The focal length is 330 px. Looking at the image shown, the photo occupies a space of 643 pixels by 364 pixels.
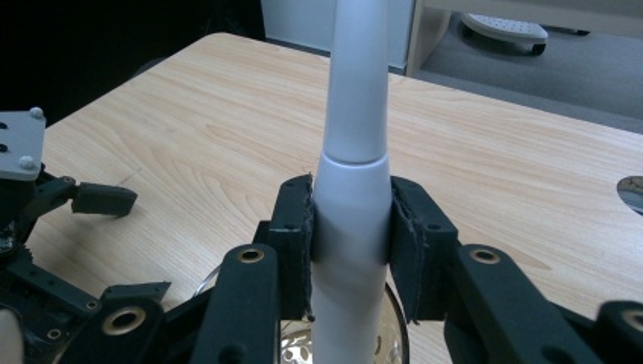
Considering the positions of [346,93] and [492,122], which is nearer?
[346,93]

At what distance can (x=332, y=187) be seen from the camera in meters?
0.085

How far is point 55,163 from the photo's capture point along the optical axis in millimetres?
324

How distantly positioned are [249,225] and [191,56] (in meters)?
0.309

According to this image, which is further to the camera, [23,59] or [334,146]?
[23,59]

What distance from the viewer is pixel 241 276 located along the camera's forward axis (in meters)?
0.063

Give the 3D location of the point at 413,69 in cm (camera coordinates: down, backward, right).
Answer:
(-47.0, -137.1, 38.5)

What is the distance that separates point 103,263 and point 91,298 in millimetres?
76

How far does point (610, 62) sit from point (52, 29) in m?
2.147

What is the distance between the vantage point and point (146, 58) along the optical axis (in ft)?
4.676

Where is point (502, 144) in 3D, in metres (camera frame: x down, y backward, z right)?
(-0.034, -0.306, 0.170)

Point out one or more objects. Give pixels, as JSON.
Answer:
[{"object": "perforated metal holder", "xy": [293, 349]}]

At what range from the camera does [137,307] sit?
5.9 cm

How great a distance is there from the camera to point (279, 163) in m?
0.306

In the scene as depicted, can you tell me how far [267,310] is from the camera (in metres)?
0.055

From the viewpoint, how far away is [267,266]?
2.62 inches

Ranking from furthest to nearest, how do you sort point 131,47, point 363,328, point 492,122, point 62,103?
point 131,47
point 62,103
point 492,122
point 363,328

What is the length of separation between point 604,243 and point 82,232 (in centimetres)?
39.7
